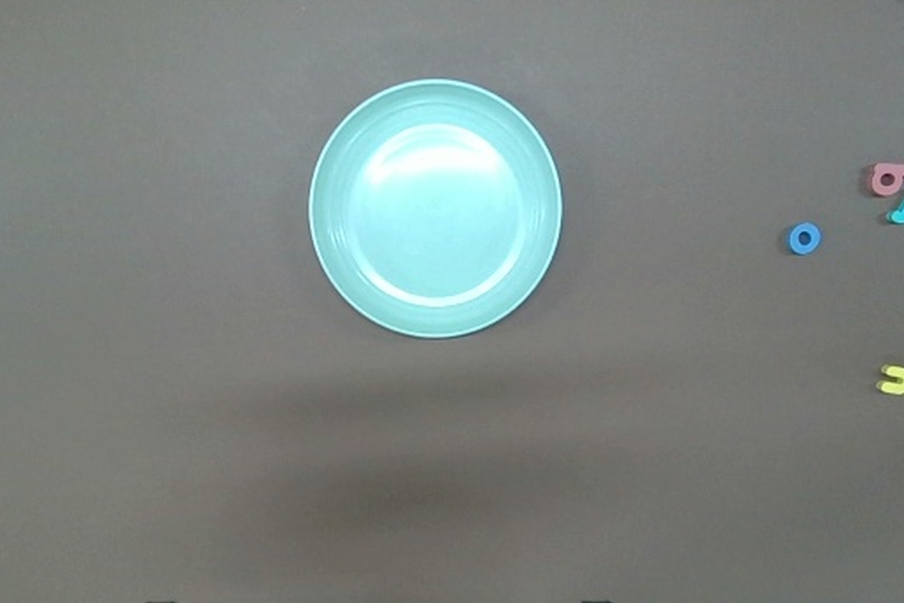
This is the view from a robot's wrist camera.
Where in the image do you see the green plate, and how far from the camera (in centimetres)?
=> (437, 211), 55.1 cm
